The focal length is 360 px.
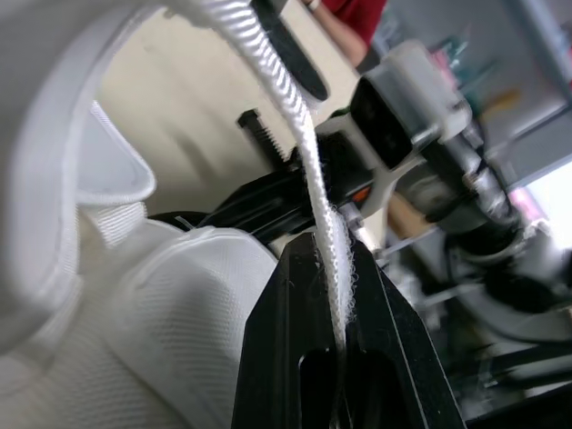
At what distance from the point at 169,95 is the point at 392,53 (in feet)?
0.495

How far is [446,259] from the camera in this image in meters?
0.335

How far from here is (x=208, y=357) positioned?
0.255 feet

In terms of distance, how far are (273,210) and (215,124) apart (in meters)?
0.116

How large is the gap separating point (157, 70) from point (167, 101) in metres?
0.027

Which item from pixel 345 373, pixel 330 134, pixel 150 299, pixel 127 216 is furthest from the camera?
pixel 330 134

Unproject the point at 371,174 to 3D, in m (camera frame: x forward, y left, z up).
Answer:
(0.196, -0.047, 0.021)

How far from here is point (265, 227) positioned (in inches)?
6.89

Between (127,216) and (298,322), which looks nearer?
(298,322)

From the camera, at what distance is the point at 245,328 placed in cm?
6.3

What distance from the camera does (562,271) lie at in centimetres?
29.3

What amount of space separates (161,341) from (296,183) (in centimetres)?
12.4

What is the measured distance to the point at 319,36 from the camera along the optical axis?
0.588m

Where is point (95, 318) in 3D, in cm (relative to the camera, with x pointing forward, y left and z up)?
(8.0, 4.3, -2.3)

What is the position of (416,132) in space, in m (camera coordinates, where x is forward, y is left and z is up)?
(0.151, -0.055, 0.035)

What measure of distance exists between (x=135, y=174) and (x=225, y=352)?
0.233 feet

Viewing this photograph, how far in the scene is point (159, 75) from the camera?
0.243 m

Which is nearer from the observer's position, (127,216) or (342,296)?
(342,296)

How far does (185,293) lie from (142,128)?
0.152m

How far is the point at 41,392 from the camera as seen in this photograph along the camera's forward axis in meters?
0.071

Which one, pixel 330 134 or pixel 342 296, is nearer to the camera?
pixel 342 296

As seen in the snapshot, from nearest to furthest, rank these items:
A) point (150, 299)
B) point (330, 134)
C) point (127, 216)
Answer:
1. point (150, 299)
2. point (127, 216)
3. point (330, 134)

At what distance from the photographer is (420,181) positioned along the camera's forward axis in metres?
0.248
